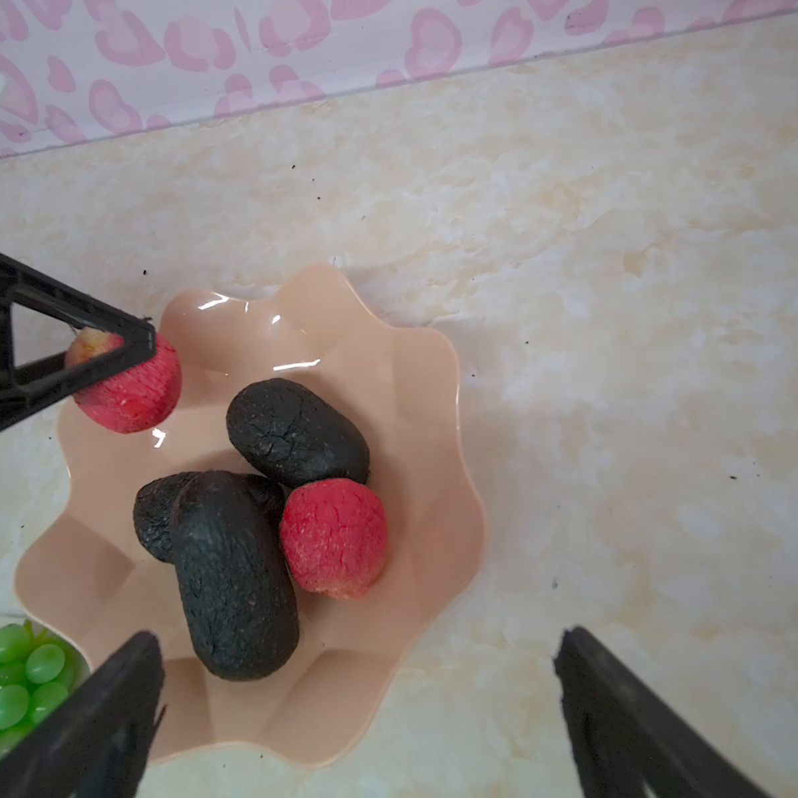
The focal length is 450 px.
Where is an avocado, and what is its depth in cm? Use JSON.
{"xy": [299, 441], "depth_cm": 24.7}
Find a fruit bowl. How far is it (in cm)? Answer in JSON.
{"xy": [95, 588], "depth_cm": 24.5}
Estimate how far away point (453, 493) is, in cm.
22.1
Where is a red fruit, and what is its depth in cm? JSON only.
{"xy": [334, 513], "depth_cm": 21.2}
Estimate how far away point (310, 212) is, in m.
0.406
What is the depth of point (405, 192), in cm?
39.2
